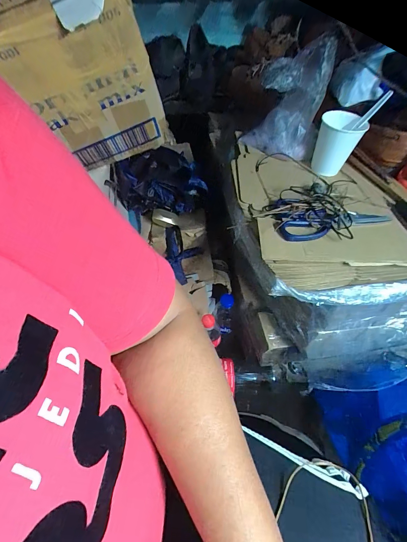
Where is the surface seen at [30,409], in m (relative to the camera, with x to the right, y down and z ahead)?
(-0.071, 0.057, 0.121)

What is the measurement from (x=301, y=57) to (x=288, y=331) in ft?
1.51

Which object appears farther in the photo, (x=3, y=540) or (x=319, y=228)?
(x=319, y=228)

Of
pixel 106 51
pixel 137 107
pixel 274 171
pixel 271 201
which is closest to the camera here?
pixel 106 51

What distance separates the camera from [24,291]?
132 millimetres

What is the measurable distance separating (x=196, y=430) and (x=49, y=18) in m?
0.41

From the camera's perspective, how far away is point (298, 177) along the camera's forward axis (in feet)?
1.62

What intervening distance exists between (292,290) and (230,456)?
0.25 meters

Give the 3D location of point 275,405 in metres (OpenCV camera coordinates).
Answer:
(0.174, 0.325, 0.703)

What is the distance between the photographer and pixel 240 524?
0.633ft

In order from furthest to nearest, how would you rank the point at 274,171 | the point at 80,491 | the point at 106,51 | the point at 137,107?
the point at 274,171
the point at 137,107
the point at 106,51
the point at 80,491

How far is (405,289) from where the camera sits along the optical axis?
0.42m

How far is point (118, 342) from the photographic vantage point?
213 mm

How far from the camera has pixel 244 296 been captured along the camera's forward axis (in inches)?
26.46

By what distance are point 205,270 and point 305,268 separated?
0.933 feet

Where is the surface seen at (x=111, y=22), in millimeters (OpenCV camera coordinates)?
(-97, -263, 309)

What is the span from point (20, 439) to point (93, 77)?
0.38 m

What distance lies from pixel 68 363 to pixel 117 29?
1.153 ft

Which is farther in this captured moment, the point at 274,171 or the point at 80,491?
the point at 274,171

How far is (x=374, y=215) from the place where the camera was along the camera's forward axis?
0.46 m

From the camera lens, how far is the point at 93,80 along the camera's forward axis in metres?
0.35

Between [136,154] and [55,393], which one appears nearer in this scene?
[55,393]

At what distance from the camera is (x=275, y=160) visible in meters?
0.53
